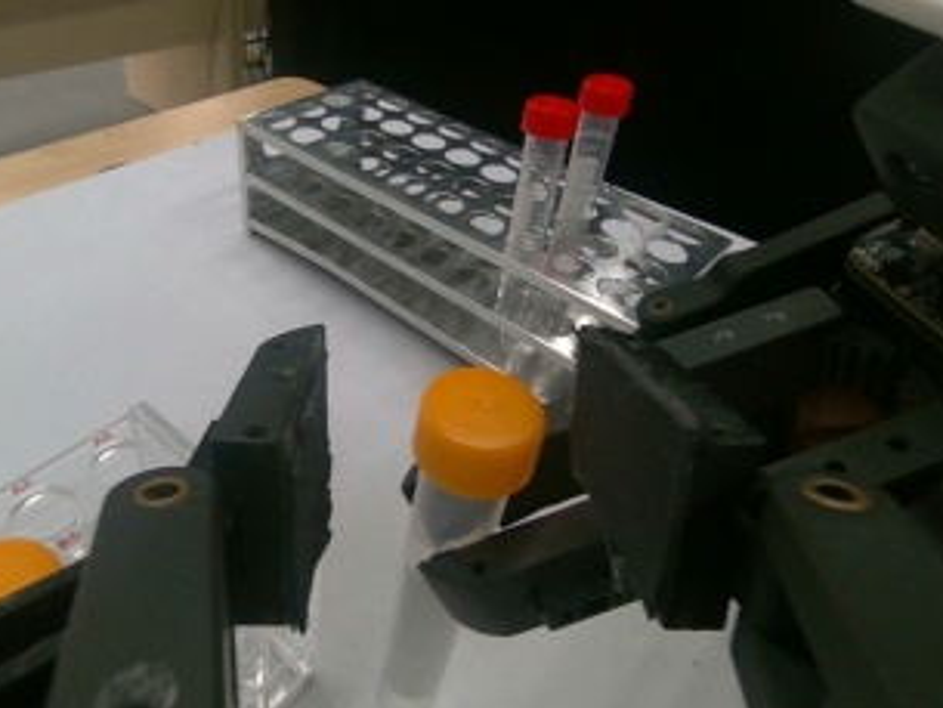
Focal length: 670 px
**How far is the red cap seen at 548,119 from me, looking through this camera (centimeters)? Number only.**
25.6

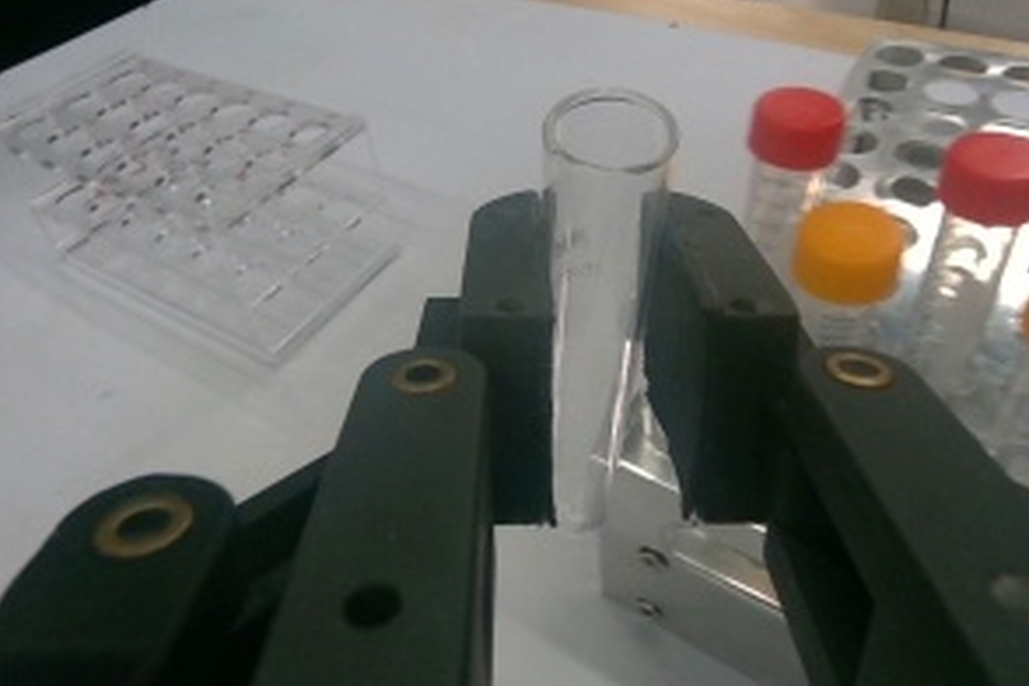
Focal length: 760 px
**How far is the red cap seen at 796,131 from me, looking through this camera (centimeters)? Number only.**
16.9

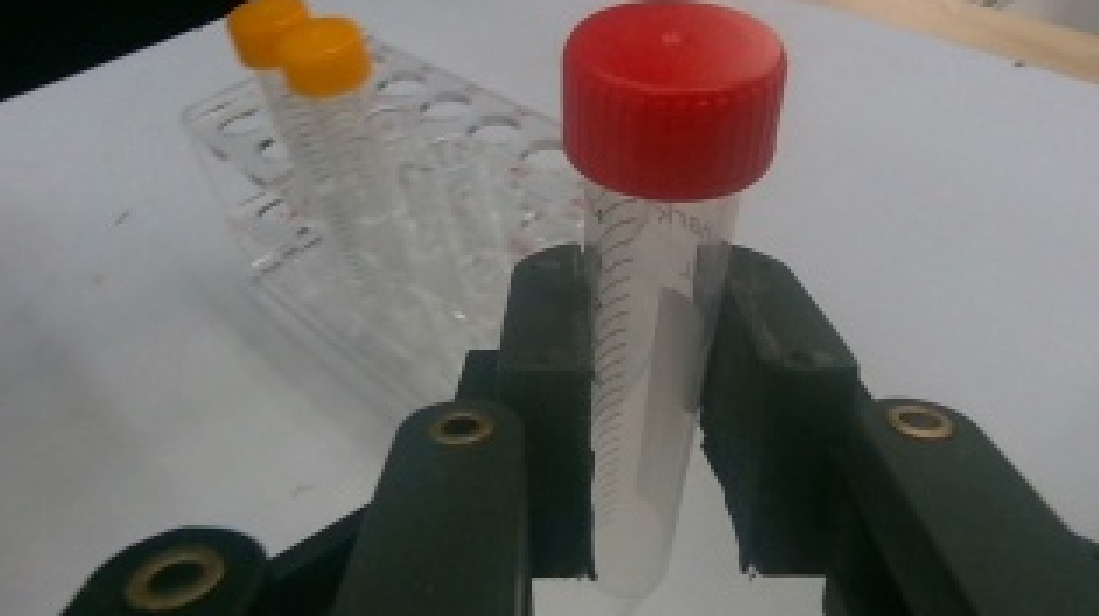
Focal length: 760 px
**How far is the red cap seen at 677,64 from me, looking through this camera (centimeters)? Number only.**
6.1

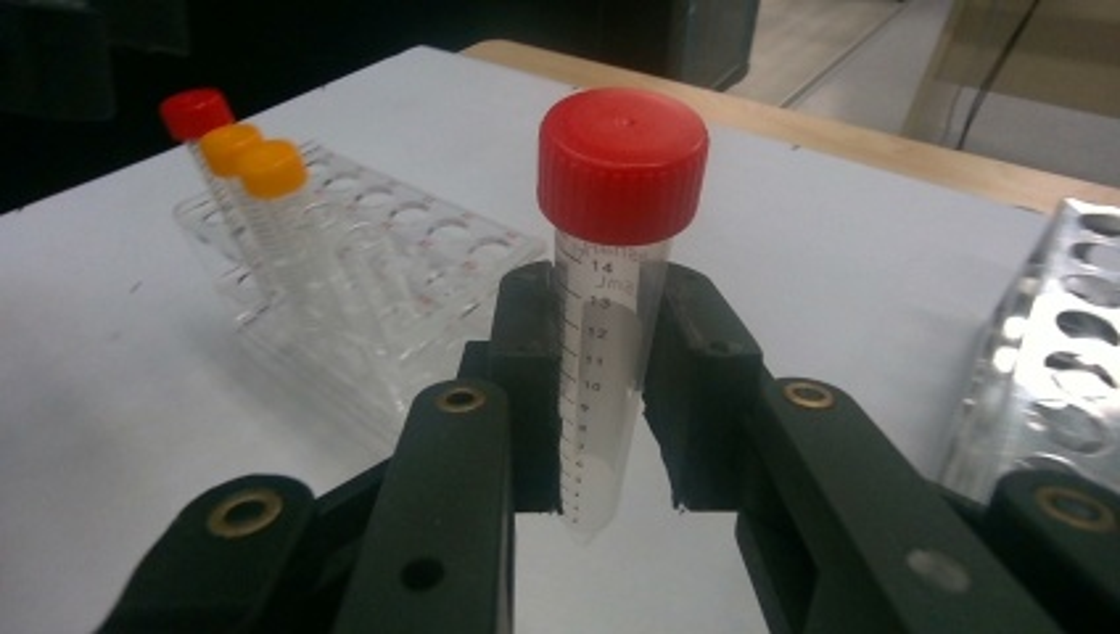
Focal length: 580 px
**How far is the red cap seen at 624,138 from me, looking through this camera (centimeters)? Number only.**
6.1

